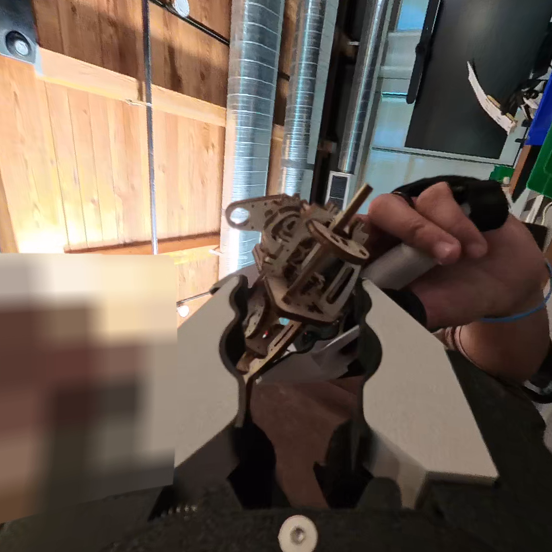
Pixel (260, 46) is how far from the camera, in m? 2.93
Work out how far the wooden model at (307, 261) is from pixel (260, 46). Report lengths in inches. 132
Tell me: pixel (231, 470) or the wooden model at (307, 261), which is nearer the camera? pixel (231, 470)
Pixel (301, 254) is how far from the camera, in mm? 140
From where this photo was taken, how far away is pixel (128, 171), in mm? 2922
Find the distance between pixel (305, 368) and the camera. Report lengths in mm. 164
